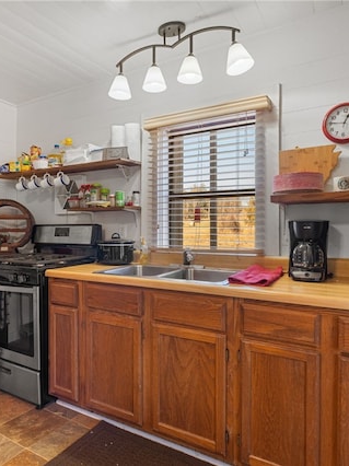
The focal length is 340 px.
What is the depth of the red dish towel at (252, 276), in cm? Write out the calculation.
Opposite edges: (233, 273), (281, 277)
Actual size ~ 24.8 cm
Size in pixels = sqrt((281 - 233)**2 + (277 - 273)**2) = 48 px
Depth = focal length * actual size / size in pixels = 340 * 24.8 / 48 = 175.7 cm
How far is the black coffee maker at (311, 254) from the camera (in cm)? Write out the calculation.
Opposite edges: (309, 220), (309, 282)
Actual size ~ 32.8 cm
Size in pixels = 282 - 220 = 62 px
Depth = focal length * actual size / size in pixels = 340 * 32.8 / 62 = 179.9 cm
